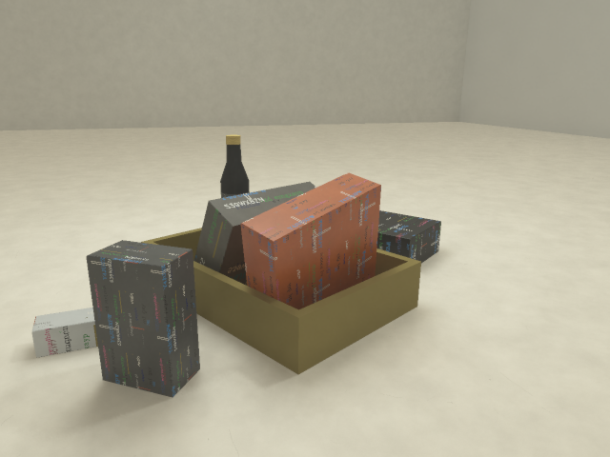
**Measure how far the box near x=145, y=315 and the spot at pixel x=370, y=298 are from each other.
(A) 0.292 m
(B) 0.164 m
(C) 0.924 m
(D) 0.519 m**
(A) 0.292 m

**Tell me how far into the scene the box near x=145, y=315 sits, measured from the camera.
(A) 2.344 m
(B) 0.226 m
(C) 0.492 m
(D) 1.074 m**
(C) 0.492 m

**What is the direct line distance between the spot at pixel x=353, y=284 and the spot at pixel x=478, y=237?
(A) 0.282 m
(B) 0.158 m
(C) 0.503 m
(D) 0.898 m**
(C) 0.503 m

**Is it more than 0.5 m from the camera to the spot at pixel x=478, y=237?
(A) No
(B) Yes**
(B) Yes

